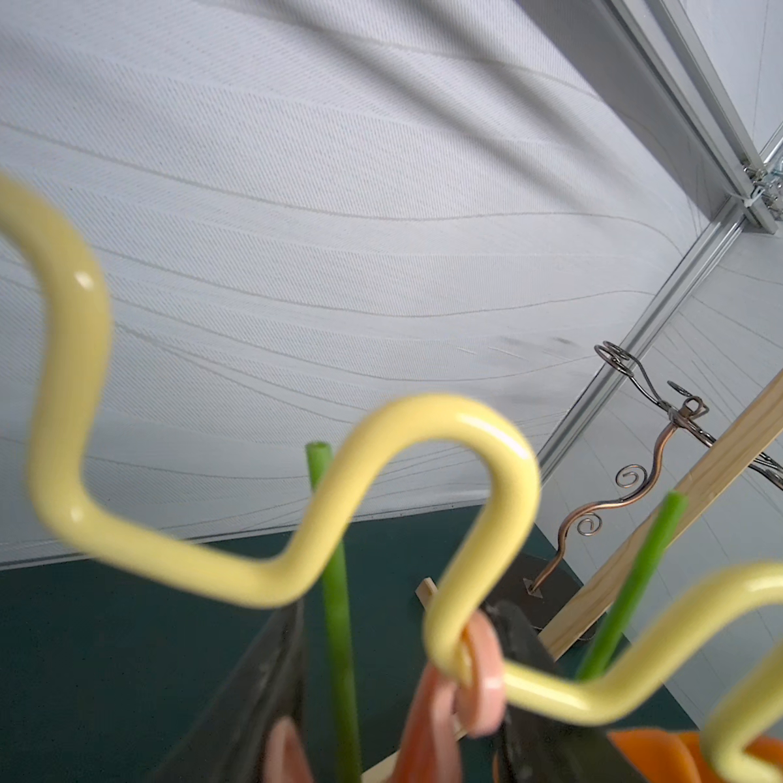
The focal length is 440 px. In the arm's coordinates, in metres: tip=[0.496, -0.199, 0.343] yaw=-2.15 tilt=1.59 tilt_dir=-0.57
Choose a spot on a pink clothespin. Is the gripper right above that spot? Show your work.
Pink clothespin: pixel (483, 672)
Where the gripper would land: (401, 627)
Error right in the picture ≈ 0.005 m
Error up in the picture ≈ -0.019 m
Picture right, in the arm's axes = (cos(yaw), sin(yaw)) = (cos(-2.15), sin(-2.15)) = (-0.547, -0.837)
Picture up, in the arm's axes = (-sin(yaw), cos(yaw)) = (0.837, -0.547)
Move = error right · picture right + error up · picture up = 0.005 · (-0.547, -0.837) + (-0.019) · (0.837, -0.547) = (-0.019, 0.006) m
Goal = tip + move = (0.496, -0.199) + (-0.019, 0.006) = (0.477, -0.193) m
Distance to move = √((-0.019)² + 0.006²) = 0.01992 m
Lined up (within 0.02 m)? 0.01992 < 0.02, so yes
